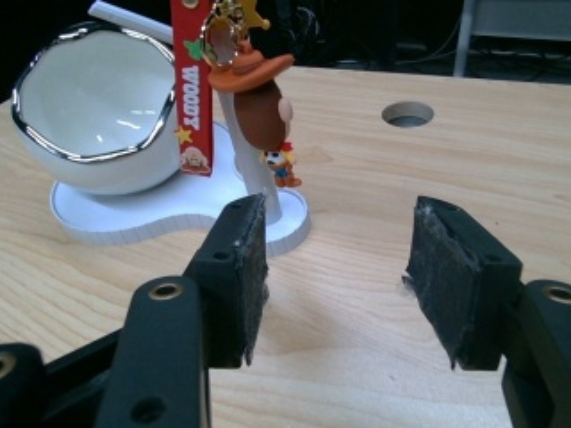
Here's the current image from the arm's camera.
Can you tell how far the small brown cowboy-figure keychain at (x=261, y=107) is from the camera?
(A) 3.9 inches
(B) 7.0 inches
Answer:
B
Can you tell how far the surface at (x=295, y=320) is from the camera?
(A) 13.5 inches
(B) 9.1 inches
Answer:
B
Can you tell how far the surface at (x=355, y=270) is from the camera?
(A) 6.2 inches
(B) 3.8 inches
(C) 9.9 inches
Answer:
C
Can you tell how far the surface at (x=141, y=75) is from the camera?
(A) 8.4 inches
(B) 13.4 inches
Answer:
B
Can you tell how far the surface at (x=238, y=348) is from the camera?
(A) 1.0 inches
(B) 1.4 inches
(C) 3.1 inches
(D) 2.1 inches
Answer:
C
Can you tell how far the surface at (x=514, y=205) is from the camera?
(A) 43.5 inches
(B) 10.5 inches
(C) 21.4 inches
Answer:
B
